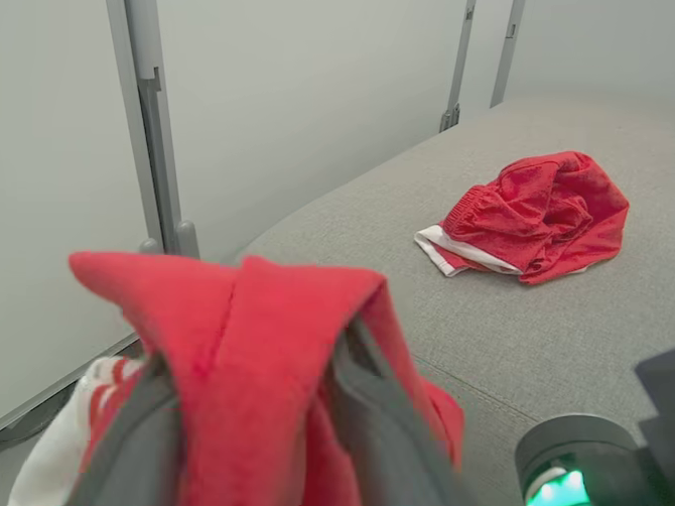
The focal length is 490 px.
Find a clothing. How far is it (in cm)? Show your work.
Position in the image: (532, 225)
Endpoints: (435, 264), (615, 187)
Size in the image = √((615 - 435)² + (264 - 187)²) = 196 px
Actual size ≈ 20.2 cm
Depth = focal length × actual size / size in the image = 490 × 20.2 / 196 = 50.5 cm
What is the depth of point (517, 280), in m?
0.490
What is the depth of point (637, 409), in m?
0.375
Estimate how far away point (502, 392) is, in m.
0.409
